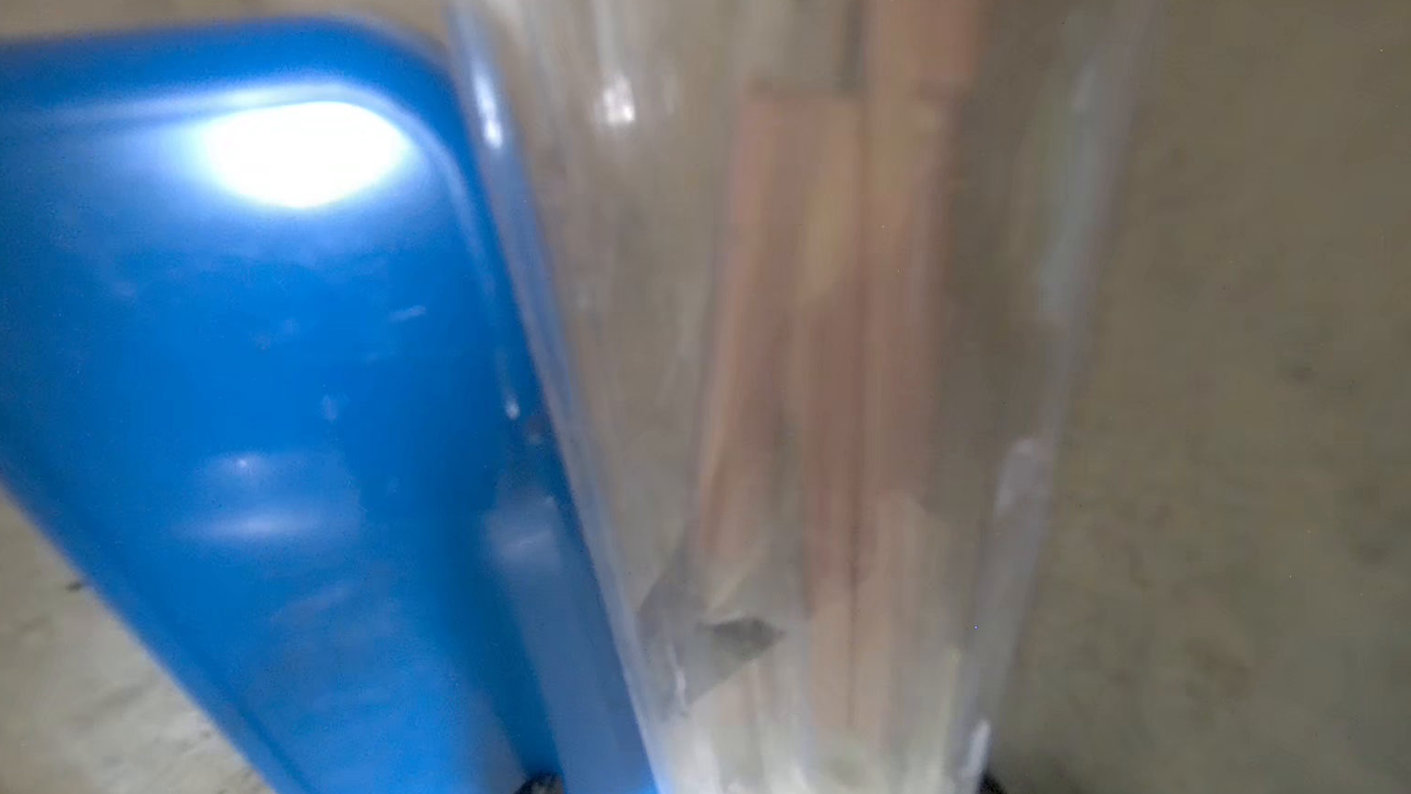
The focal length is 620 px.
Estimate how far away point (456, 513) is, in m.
0.079
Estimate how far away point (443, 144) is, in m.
0.061
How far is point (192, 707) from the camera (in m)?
0.096
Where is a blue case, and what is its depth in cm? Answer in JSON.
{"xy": [221, 342], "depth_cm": 6.3}
